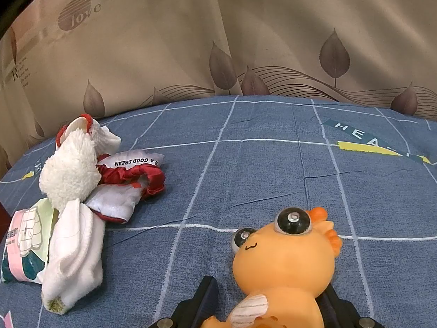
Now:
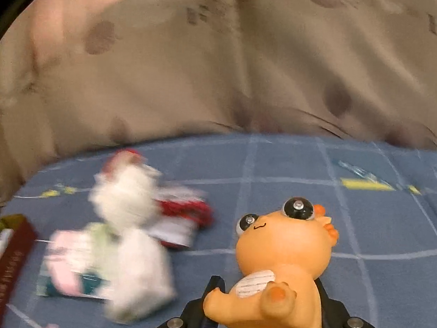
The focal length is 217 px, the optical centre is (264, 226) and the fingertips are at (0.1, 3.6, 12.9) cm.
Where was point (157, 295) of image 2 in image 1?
[82, 281]
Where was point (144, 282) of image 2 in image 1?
[72, 264]
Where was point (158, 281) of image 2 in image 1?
[86, 263]
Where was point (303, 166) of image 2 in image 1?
[291, 128]
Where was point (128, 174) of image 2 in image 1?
[70, 139]
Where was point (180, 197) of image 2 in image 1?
[132, 162]
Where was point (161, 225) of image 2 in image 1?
[104, 197]
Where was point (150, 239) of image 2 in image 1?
[88, 212]
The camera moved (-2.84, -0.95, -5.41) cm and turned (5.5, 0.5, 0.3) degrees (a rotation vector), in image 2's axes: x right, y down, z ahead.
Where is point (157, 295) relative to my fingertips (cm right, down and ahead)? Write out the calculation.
Same point in image 1: (82, 281)
Lens distortion: too large to triangulate
Depth by eye ≈ 14.0 cm
Right of the camera ≈ -7.9 cm
Down from the camera ≈ 5.1 cm
From the fingertips = (right, down, depth) - fingertips = (-7.9, 5.1, 14.0) - (0.1, 3.6, 12.9) = (-8.0, 1.5, 1.1) cm
Between the fingers? no
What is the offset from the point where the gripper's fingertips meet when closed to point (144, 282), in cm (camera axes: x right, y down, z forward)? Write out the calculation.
Same point in image 1: (72, 264)
Lens distortion: too large to triangulate
Depth by eye ≈ 13.6 cm
Right of the camera ≈ -8.7 cm
Down from the camera ≈ 4.0 cm
From the fingertips = (right, down, depth) - fingertips = (-8.7, 4.0, 13.6) - (0.1, 3.6, 12.9) = (-8.8, 0.4, 0.7) cm
Between the fingers? no
